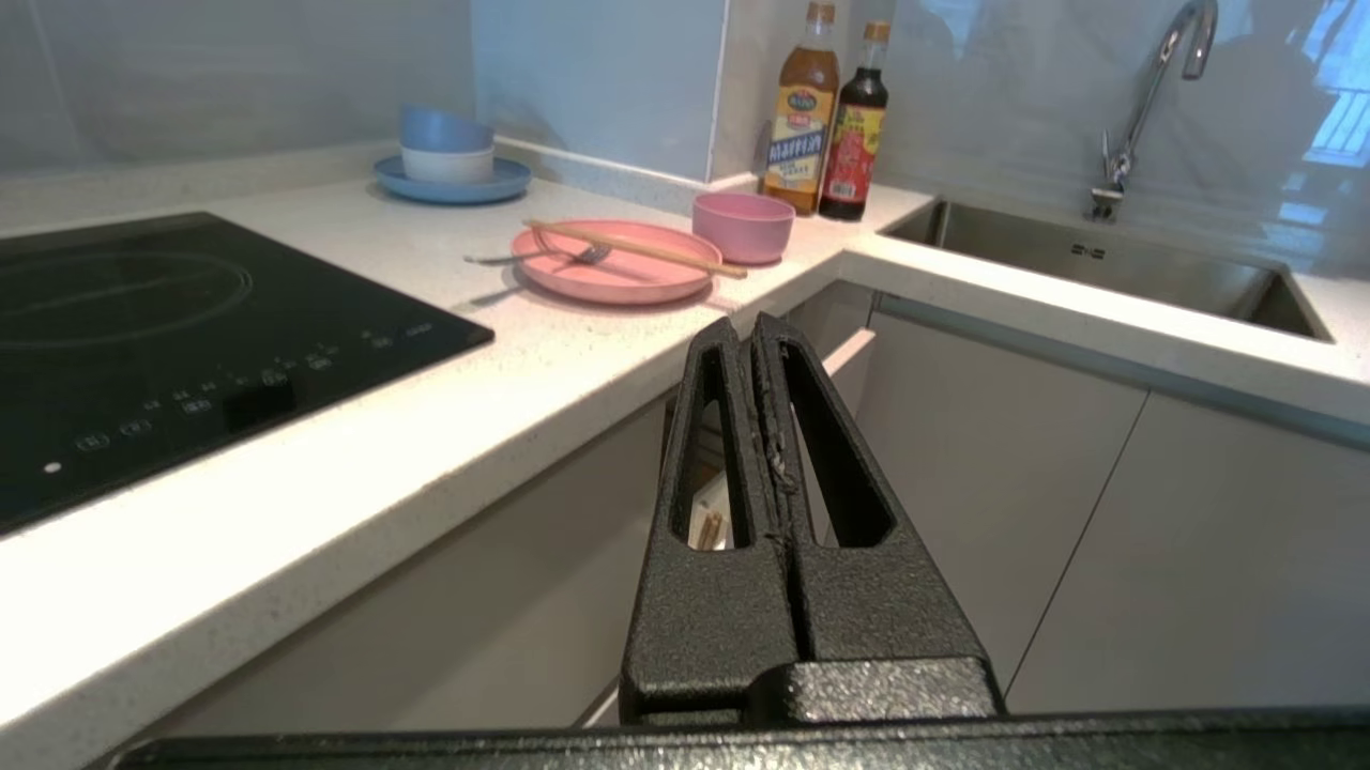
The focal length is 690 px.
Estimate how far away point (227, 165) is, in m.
0.767
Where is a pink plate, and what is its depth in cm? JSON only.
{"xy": [649, 285], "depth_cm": 59.3}
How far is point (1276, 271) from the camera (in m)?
0.988
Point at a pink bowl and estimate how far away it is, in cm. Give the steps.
Pixel: (744, 220)
Opposite edges: (692, 222), (790, 234)
Size in the image = √((790 − 692)² + (234 − 222)²) = 99 px
Real size ≈ 10.6 cm
Distance = focal length × real size / size in the image = 690 × 10.6 / 99 = 73.9 cm
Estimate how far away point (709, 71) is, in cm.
82.9
